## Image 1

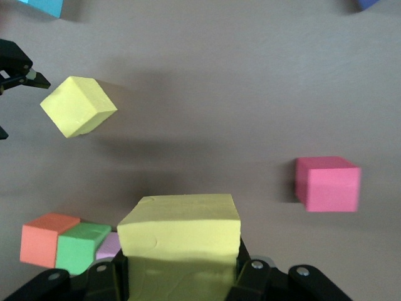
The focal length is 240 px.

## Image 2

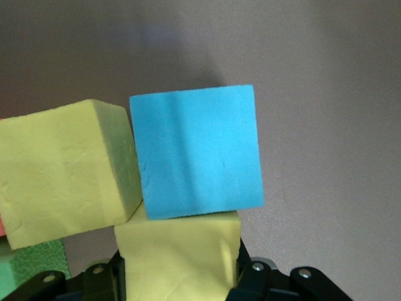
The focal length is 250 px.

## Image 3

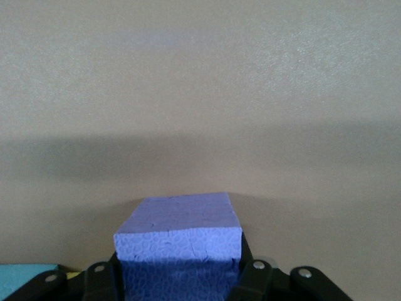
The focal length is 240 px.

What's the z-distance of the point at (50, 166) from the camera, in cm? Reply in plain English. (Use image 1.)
41.6 cm or so.
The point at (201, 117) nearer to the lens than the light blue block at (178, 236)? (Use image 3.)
No
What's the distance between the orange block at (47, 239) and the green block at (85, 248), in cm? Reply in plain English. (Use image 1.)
My estimate is 6.7 cm.
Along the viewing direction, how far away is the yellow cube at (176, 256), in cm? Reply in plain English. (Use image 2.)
Approximately 12.0 cm.
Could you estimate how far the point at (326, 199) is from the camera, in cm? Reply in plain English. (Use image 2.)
Close to 18.8 cm.
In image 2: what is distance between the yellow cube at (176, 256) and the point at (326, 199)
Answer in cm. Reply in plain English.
Best guess: 12.8 cm.
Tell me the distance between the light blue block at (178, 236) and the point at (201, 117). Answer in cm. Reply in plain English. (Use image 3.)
My estimate is 8.1 cm.
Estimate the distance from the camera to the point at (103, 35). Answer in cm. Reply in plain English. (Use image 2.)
About 17.3 cm from the camera.
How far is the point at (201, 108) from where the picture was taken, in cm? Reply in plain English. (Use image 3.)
Roughly 16.4 cm from the viewpoint.
